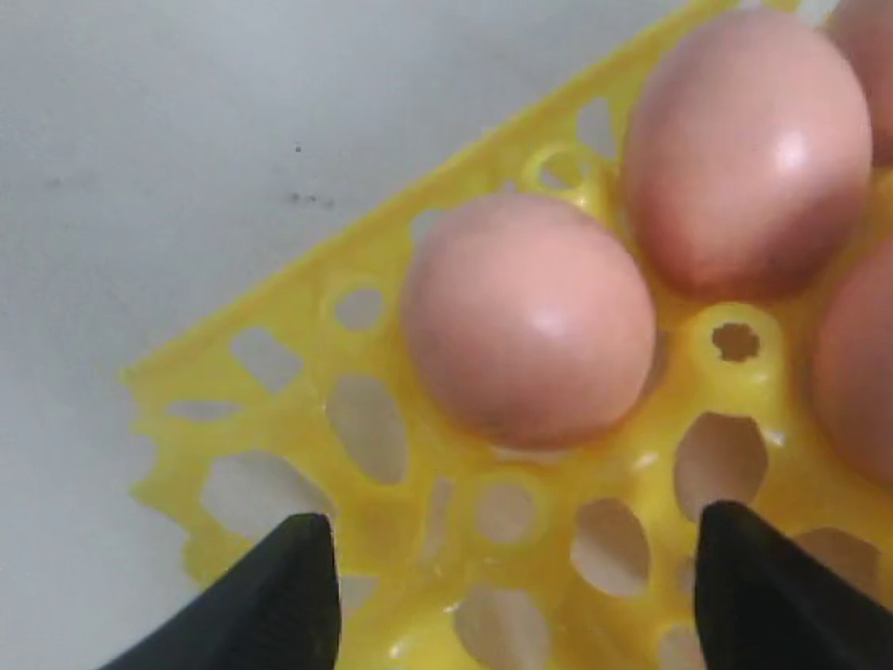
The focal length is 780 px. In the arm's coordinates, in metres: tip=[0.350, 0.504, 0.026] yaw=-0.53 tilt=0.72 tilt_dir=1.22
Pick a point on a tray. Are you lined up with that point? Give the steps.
Tray: at (475, 635)
Going straight down, the gripper lands at: (541, 585)
Gap right in the image ≈ -0.013 m
Gap up in the image ≈ -0.011 m
Image right, in the arm's axes = (cos(yaw), sin(yaw)) = (cos(-0.53), sin(-0.53)) = (0.863, -0.506)
Image up, in the arm's axes = (-sin(yaw), cos(yaw)) = (0.506, 0.863)
Move = gap right × image right + gap up × image up = -0.013 × (0.863, -0.506) + (-0.011) × (0.506, 0.863) = (-0.017, -0.003) m
Target = tip + move = (0.350, 0.504) + (-0.017, -0.003) = (0.333, 0.501) m
Length of the move = √((-0.017)² + (-0.003)²) = 0.017 m
Lined up (within 0.02 m)? 0.017 < 0.02, so yes
